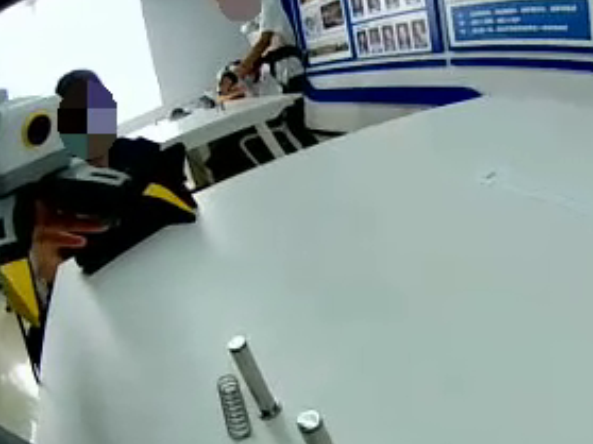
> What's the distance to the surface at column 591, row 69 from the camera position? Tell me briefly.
Roughly 6.1 feet from the viewpoint.
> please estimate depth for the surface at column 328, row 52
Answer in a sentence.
I'd say 14.0 feet.
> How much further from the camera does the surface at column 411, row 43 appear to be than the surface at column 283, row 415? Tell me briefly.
9.4 feet more distance.
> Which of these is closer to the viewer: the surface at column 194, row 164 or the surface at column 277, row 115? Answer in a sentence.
The surface at column 277, row 115 is nearer the lens.
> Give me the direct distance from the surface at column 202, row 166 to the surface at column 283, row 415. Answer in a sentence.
It comes to 9.6 feet.
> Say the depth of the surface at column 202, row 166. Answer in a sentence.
It's 10.1 feet away.
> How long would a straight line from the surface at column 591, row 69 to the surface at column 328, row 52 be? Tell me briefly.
Somewhere around 9.2 feet.
